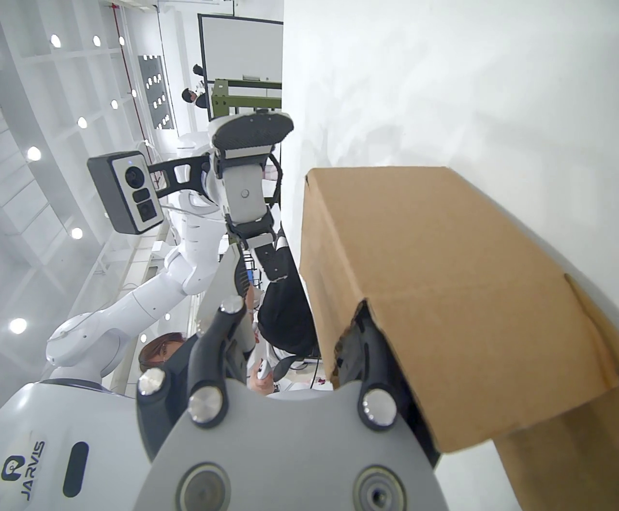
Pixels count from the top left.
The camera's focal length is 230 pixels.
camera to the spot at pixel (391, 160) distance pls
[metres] About 0.181 metres
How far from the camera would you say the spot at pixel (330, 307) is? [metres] About 0.096 metres
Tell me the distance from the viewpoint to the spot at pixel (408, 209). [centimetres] About 9.5 centimetres
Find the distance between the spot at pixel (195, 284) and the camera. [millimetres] About 520 millimetres
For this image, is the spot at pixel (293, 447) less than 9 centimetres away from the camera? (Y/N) Y
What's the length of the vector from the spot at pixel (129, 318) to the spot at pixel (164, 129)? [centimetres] About 694.8 centimetres
